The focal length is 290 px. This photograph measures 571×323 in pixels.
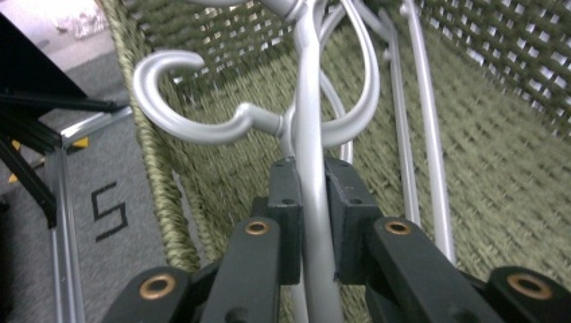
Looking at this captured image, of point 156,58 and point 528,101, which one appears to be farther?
point 528,101

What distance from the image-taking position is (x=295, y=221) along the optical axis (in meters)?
0.08

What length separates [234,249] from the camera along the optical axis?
62 millimetres

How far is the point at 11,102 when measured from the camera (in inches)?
38.36

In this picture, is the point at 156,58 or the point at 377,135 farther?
the point at 377,135

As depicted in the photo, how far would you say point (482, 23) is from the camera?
0.23 metres

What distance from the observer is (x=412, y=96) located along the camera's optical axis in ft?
0.82

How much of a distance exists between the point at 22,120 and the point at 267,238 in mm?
1350

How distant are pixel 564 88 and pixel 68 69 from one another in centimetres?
184.9

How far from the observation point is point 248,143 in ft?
0.83

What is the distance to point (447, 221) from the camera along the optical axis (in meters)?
0.19

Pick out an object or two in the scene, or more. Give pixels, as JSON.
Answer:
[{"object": "basket hanger", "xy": [313, 135]}]

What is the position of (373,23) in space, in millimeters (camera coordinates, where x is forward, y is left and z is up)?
(261, -79, 124)

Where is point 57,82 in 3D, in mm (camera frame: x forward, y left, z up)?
(1077, 850, 293)

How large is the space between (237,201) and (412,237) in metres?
0.18

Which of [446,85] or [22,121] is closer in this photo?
[446,85]

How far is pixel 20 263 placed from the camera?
97.8 cm

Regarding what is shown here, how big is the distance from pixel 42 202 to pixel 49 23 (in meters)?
1.23
